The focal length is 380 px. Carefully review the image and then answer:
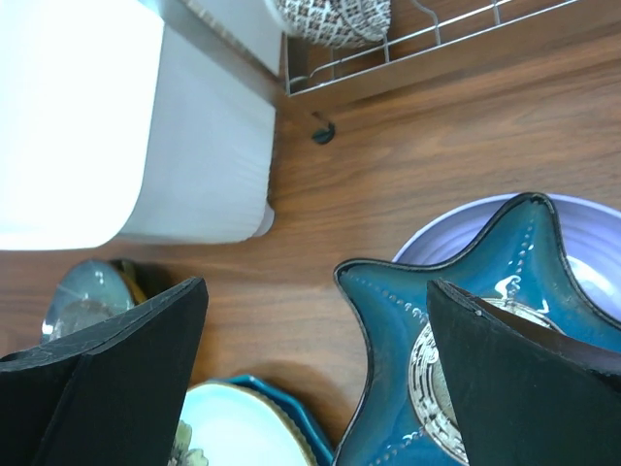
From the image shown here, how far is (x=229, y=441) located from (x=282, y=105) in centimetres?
28.5

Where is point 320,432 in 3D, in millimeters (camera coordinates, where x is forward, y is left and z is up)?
(306, -2, -156)

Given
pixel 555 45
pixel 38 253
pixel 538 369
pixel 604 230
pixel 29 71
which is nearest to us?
pixel 538 369

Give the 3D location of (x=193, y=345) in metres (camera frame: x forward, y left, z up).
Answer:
(0.135, 0.044, -0.038)

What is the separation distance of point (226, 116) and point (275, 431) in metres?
0.245

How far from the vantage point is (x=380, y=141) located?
334 mm

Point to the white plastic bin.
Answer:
(116,116)

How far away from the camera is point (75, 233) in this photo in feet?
0.802

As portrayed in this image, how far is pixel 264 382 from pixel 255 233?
137 millimetres

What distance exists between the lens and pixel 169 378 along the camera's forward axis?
0.370 ft

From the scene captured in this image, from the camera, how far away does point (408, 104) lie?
32.6 cm

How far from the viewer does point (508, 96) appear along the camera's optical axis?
0.938 feet

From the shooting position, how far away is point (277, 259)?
370 millimetres

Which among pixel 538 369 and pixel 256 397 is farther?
pixel 256 397

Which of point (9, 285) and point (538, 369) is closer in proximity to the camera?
point (538, 369)

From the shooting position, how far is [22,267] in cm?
63.1

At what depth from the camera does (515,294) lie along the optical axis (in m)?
0.248

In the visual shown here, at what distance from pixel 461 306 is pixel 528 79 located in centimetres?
24.5

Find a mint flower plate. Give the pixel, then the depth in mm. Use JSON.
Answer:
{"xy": [243, 427], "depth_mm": 319}

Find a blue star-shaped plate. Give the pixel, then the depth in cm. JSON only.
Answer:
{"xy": [408, 330], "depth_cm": 26.4}

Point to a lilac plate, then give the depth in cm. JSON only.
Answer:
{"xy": [582, 228], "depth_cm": 23.1}
